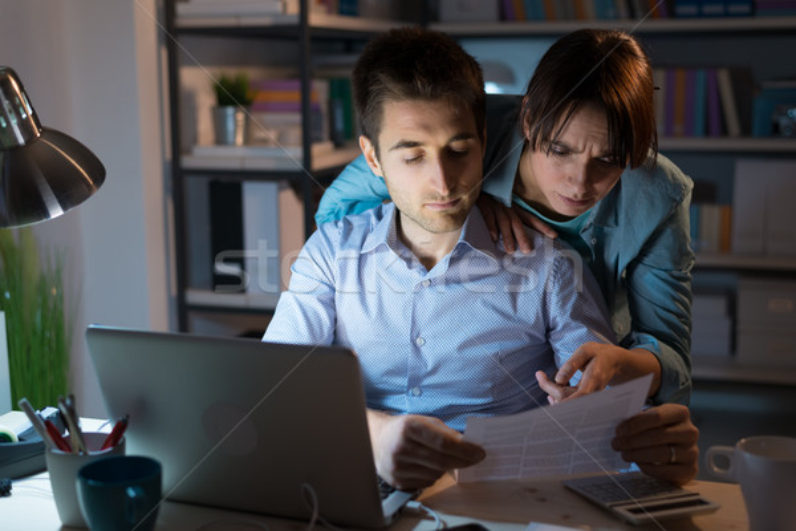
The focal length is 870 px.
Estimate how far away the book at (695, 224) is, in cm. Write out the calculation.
Edge pixels: (695, 203), (695, 252)
True size ≈ 17.3 cm
Size in the image = 252 - 203 = 49 px
Distance from the camera = focal length × true size / size in the image = 870 × 17.3 / 49 = 307.2 cm
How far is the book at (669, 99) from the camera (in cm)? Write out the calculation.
Edge pixels: (669, 70), (668, 136)
True size ≈ 23.0 cm
Size in the image = √((669 - 668)² + (136 - 70)²) = 66 px
Distance from the camera = focal length × true size / size in the image = 870 × 23.0 / 66 = 303.2 cm
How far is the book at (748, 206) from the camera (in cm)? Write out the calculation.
Edge pixels: (749, 159), (747, 254)
True size ≈ 32.6 cm
Size in the image = √((749 - 747)² + (254 - 159)²) = 95 px
Distance from the camera = focal length × true size / size in the image = 870 × 32.6 / 95 = 298.5 cm
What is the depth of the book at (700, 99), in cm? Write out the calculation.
Edge pixels: (700, 69), (699, 136)
True size ≈ 23.0 cm
Size in the image = √((700 - 699)² + (136 - 69)²) = 67 px
Distance from the camera = focal length × true size / size in the image = 870 × 23.0 / 67 = 298.7 cm
